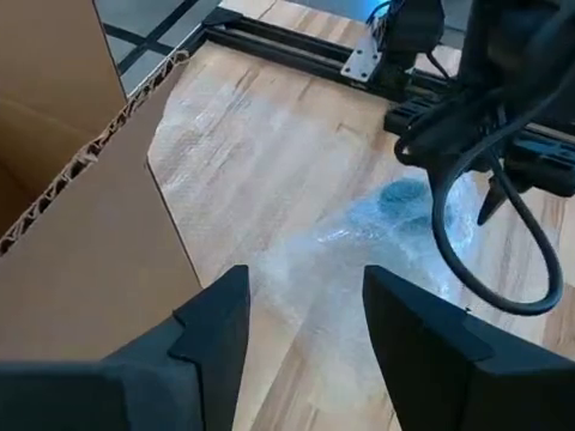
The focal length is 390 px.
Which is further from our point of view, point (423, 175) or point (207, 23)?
point (207, 23)

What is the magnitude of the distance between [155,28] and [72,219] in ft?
7.42

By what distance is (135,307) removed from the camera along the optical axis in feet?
1.06

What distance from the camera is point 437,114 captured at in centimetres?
32.4

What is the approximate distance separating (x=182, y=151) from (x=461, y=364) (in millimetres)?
601

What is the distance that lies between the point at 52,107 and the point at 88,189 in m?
0.17

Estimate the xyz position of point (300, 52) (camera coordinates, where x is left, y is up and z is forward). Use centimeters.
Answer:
(-2.3, 30.7, 73.1)

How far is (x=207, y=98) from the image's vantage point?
676mm

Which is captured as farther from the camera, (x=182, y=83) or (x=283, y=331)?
(x=182, y=83)

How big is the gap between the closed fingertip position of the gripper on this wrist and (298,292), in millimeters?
397

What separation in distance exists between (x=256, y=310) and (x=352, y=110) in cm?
37.8

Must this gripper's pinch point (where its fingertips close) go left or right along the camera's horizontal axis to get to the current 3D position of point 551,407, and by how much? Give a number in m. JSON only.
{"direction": "right", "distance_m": 0.024}

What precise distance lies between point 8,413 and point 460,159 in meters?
0.31

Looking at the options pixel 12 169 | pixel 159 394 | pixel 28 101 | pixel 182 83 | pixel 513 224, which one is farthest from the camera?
pixel 182 83

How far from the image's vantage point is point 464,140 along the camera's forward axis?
308mm

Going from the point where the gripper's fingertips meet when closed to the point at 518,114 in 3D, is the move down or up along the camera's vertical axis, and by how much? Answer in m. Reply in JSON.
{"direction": "up", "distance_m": 0.091}

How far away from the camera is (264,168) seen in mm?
600

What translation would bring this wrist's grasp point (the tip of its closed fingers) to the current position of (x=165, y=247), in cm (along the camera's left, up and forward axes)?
(11.5, -0.8, 23.3)

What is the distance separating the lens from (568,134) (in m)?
0.62

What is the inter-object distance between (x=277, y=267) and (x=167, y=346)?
457 millimetres

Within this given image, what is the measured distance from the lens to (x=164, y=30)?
80.97 inches

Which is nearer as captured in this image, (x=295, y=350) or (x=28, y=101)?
(x=28, y=101)

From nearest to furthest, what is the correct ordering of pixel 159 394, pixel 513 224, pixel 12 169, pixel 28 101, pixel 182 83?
pixel 159 394, pixel 28 101, pixel 12 169, pixel 513 224, pixel 182 83

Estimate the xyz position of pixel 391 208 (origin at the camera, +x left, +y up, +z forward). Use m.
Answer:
(-0.149, 0.009, 0.564)

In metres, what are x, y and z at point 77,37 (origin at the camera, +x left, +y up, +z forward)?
(0.113, 0.096, 0.204)

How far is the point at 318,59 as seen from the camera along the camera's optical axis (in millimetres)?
718

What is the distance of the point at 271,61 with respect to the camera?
0.73 metres
